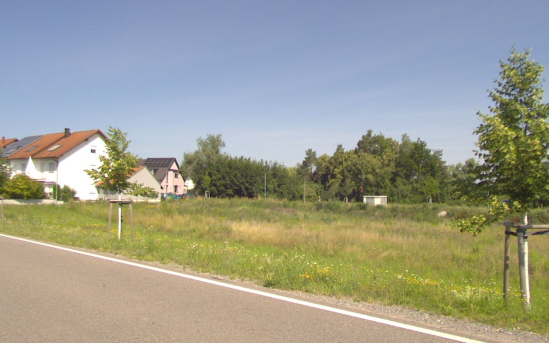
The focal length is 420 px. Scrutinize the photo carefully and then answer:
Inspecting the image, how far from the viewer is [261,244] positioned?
29095 millimetres

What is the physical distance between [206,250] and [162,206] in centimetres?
2980

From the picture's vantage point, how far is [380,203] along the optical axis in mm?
69136

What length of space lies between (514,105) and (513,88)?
0.25m

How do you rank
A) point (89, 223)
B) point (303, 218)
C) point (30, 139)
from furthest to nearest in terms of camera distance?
point (30, 139) > point (303, 218) > point (89, 223)

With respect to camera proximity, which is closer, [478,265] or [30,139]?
[478,265]

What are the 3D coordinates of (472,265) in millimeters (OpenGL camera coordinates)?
(9846, -4531, -20584)

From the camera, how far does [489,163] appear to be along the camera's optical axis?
7224 millimetres

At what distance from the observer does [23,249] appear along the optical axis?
10646 mm

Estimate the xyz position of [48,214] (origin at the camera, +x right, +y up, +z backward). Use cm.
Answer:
(-2369, -443, -4417)

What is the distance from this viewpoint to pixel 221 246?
2929 cm

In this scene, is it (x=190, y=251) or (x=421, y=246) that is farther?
(x=421, y=246)

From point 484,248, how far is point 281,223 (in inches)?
868

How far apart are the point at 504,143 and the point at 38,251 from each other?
10.1m

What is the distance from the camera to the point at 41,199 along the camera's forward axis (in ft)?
171

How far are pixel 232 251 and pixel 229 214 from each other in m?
22.7

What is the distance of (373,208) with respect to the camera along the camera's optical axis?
5822 centimetres

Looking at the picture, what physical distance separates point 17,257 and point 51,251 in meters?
1.01

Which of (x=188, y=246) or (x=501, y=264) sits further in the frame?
(x=188, y=246)

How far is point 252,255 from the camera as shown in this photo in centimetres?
2430

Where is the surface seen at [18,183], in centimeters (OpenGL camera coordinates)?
(-3030, -144, -4992)

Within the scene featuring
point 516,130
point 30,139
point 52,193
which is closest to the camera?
point 516,130

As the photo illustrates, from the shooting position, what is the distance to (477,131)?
678 centimetres
